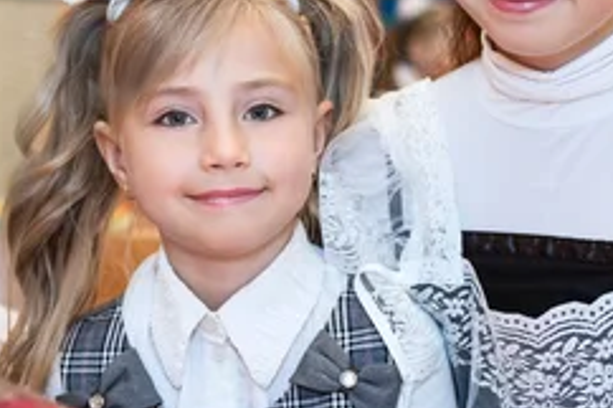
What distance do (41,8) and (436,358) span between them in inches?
144

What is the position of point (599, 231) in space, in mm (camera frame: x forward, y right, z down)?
(1535, 263, 25)

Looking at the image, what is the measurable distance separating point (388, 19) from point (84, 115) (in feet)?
18.7

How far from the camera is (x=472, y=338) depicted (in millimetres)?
1597

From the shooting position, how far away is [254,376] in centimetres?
148

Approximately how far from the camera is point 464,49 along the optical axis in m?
1.80

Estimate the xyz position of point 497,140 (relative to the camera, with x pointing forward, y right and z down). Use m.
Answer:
(1.60, 0.18, -0.06)

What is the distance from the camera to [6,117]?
4668mm

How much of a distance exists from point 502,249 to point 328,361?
0.21 metres

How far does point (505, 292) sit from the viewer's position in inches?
61.8

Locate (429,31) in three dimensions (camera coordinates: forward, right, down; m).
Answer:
(4.69, 0.34, -0.47)

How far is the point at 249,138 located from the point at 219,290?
0.50ft

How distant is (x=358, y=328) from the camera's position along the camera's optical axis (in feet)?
4.99

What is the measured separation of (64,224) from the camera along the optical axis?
165cm

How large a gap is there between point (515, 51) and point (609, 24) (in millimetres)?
112

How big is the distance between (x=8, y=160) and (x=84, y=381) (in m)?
3.27

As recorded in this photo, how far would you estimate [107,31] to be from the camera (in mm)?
1619

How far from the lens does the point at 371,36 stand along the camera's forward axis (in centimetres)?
164
